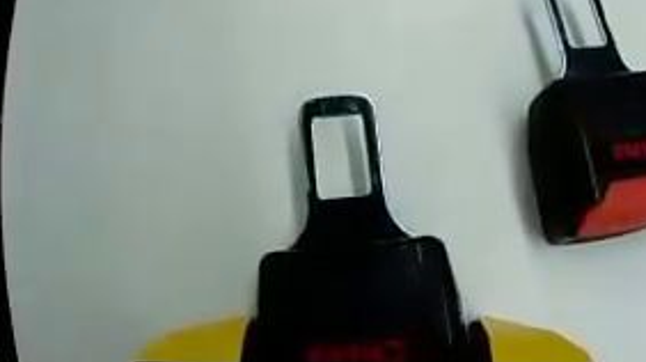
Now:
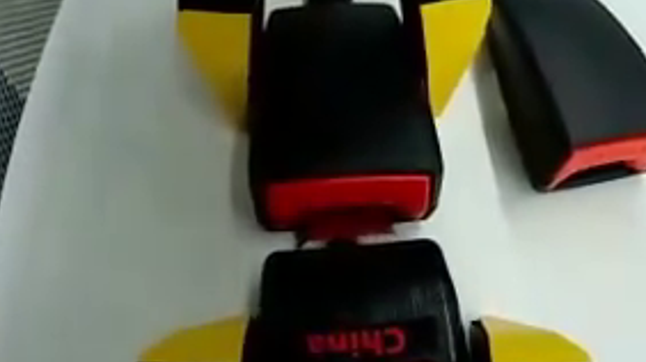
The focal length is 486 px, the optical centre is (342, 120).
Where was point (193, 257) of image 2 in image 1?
out of view
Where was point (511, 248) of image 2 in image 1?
out of view
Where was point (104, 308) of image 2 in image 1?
out of view
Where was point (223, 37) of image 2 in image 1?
out of view
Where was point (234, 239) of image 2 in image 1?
out of view
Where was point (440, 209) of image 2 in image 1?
out of view
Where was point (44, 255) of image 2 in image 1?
out of view
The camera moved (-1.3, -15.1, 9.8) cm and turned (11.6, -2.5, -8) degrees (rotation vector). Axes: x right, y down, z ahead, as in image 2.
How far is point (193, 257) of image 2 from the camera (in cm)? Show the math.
In image 1: out of view, so can't triangulate
Depth by eye: about 13.8 cm
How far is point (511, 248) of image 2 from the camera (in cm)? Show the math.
In image 1: out of view, so can't triangulate
Depth by eye: about 14.0 cm
